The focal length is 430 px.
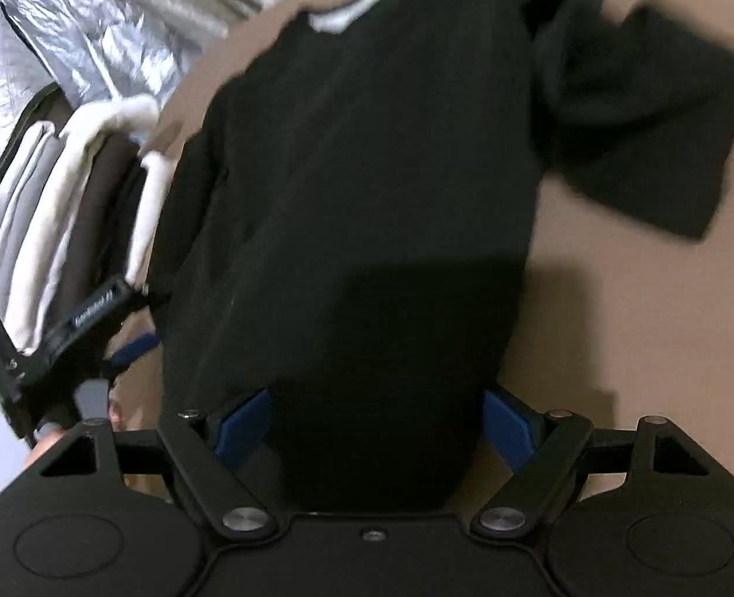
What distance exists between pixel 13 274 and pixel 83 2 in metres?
0.934

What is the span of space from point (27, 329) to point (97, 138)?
0.285m

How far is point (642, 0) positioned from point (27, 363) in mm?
460

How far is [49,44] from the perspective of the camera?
84.3 cm

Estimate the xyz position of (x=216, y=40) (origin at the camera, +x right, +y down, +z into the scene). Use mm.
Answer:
(-447, -759, 1065)

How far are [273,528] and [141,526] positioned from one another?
0.066 ft

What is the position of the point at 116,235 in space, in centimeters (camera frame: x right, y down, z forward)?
(-36.5, -9.2, 55.6)

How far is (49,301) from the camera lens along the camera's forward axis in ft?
1.630

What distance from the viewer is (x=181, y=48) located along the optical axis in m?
1.054

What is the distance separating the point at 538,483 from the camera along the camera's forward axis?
0.066 meters

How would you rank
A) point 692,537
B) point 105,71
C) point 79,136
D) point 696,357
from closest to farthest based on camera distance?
1. point 692,537
2. point 696,357
3. point 79,136
4. point 105,71

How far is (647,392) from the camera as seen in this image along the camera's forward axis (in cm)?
13.3

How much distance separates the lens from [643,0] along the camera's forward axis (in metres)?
0.174

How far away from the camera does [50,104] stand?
89.1 centimetres

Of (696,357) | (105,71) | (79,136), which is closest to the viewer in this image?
(696,357)

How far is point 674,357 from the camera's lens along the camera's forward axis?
130 millimetres

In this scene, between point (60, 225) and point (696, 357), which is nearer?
point (696, 357)

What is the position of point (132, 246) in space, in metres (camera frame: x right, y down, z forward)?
(-0.340, -0.075, 0.565)

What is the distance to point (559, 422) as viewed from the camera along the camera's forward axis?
0.089m

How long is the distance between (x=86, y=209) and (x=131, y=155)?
0.349ft

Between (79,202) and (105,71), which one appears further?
(105,71)

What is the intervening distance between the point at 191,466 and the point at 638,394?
146 millimetres

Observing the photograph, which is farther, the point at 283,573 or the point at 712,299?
the point at 712,299
